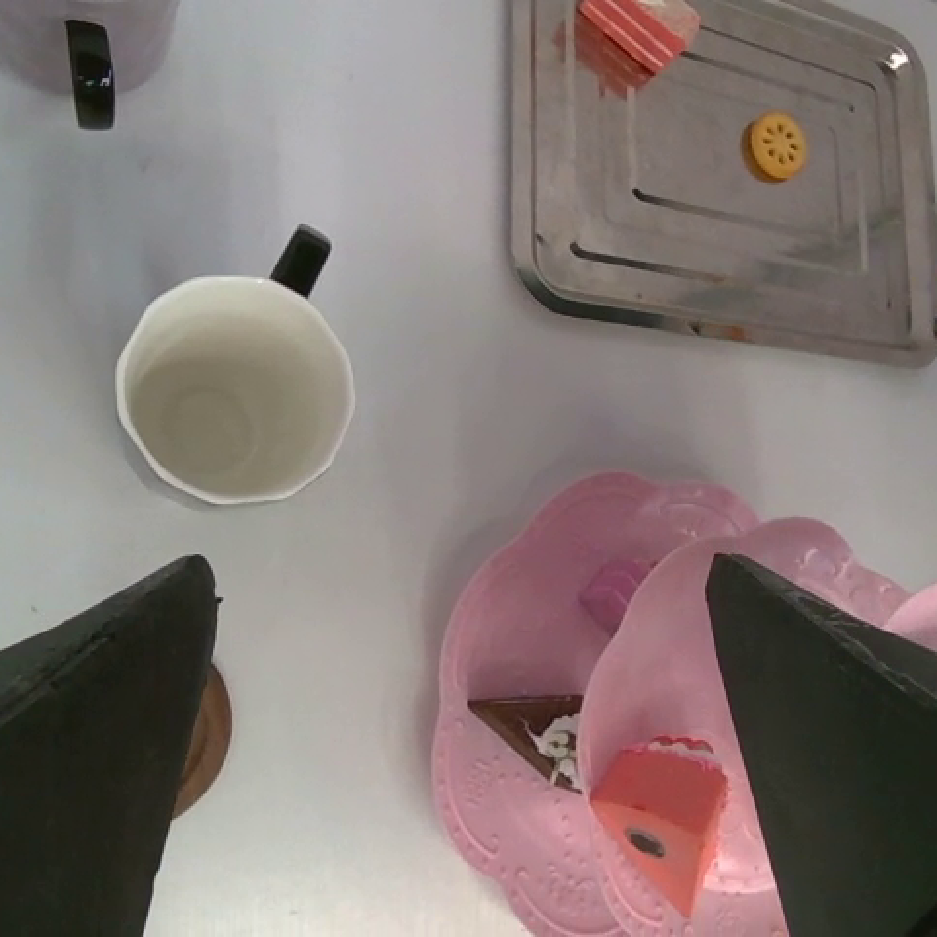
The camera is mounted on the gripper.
> To approach the white mug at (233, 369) from its side facing toward the gripper, should you come in from the right or left, in the camera's view?
right
> Would a gripper nudging the round brown coaster at (209, 762) straight to the image's vertical midline push it left or right?
right
> If only the left half of the picture were blacked out, would the white mug be mostly blacked out too?
yes
